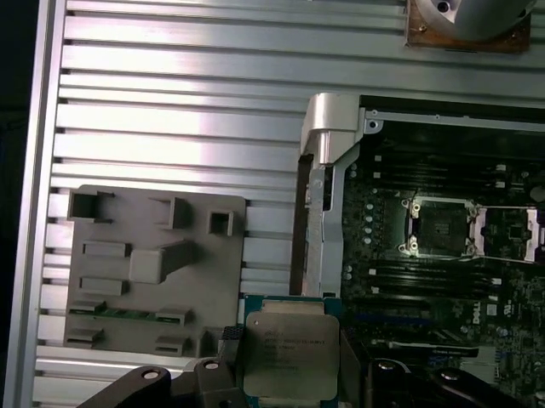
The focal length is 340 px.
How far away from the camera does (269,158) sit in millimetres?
438

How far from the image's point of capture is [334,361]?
150 millimetres

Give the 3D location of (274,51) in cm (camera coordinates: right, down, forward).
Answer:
(0.5, -20.6, 44.3)

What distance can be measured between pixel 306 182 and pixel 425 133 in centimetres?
14.7

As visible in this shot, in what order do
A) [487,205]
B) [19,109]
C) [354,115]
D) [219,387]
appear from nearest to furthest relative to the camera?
[219,387] → [354,115] → [487,205] → [19,109]

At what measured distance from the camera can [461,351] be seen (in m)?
0.338

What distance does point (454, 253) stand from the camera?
16.07 inches

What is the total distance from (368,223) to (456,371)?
0.312 m

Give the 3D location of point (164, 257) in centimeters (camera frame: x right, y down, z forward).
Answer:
(-9.3, 4.4, 29.7)

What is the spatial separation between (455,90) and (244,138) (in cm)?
28.1

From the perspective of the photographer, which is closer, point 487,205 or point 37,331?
point 487,205

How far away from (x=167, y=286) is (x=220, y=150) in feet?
0.617

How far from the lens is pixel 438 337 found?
1.154 feet

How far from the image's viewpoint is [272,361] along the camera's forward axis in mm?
151

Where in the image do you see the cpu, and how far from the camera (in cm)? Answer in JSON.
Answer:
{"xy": [289, 350], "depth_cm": 15.1}

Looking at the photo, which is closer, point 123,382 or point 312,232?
point 123,382

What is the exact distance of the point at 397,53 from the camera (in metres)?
0.440

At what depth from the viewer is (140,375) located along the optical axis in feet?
0.330
